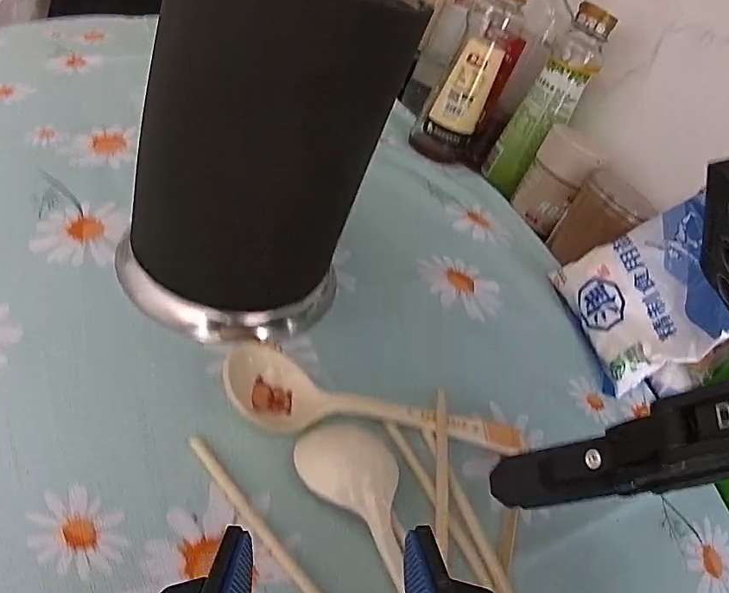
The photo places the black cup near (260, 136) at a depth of 0.188 meters.
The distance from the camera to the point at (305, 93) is 0.179 meters.
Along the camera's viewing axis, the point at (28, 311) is 0.217 meters out.
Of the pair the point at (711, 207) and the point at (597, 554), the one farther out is the point at (597, 554).
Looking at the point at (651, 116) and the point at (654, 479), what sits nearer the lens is the point at (654, 479).
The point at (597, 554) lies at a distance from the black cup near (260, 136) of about 0.241 meters.
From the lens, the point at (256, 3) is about 0.156 meters away.
